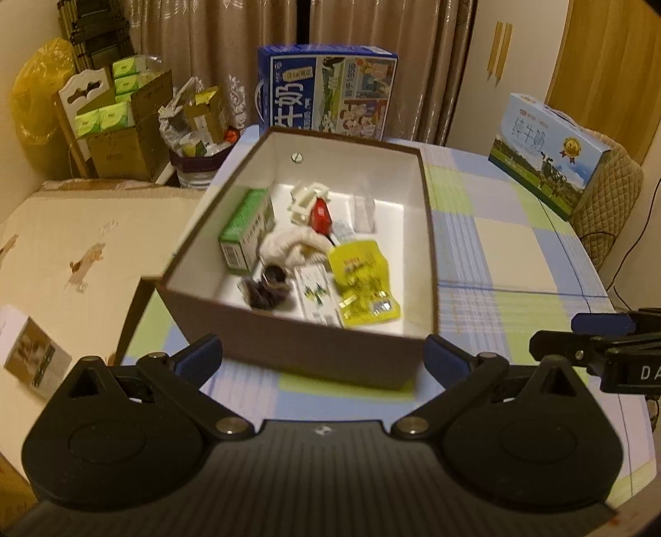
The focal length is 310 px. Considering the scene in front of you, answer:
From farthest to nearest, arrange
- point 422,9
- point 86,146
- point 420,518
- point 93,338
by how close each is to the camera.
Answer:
1. point 422,9
2. point 86,146
3. point 93,338
4. point 420,518

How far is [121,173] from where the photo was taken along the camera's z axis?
1.015 meters

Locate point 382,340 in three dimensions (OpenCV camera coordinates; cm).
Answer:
(4.6, 6.2, 23.4)

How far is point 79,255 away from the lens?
0.760 meters

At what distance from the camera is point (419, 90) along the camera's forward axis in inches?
51.68

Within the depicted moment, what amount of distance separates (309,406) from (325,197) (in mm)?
339

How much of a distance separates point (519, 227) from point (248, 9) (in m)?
1.549

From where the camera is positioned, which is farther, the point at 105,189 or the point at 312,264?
the point at 105,189

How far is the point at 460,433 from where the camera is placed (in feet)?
0.175

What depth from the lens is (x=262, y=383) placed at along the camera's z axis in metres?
0.308

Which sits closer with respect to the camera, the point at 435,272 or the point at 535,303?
the point at 435,272

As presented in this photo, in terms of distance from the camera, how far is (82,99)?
89.2cm

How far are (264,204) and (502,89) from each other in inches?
38.97

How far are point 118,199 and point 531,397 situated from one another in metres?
1.236

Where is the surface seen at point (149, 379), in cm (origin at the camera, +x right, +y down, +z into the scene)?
(-5.0, 3.4, 7.4)

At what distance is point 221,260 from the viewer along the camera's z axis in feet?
1.250

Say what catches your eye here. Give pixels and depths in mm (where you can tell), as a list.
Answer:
- cardboard box [124,132]: 881 mm
- yellow bag [33,99]

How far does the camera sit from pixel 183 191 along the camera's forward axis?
3.206 feet
